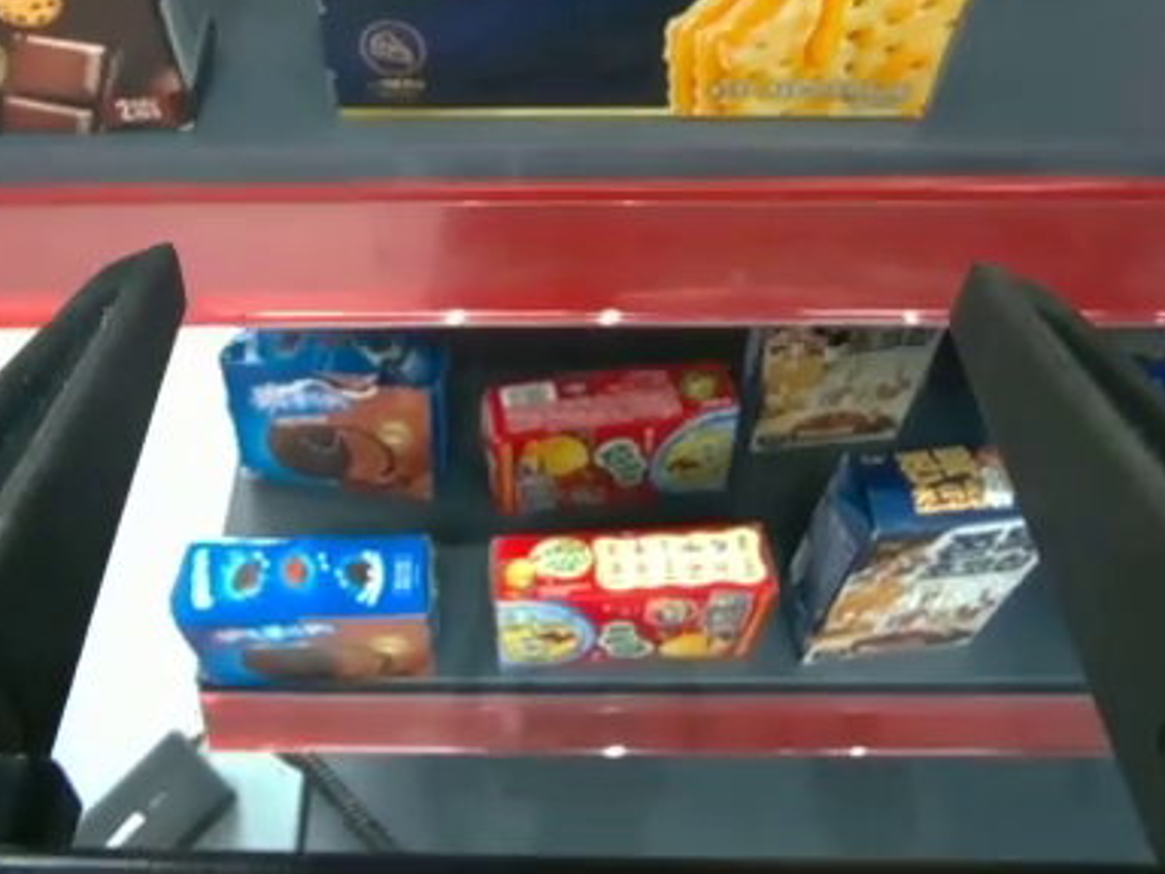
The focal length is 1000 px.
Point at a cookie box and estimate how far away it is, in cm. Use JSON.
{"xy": [295, 608], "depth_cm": 49.4}
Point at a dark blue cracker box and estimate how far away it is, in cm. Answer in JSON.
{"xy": [917, 550], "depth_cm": 46.1}
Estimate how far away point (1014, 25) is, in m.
0.279
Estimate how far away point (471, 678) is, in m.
0.539
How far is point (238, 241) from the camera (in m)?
0.253
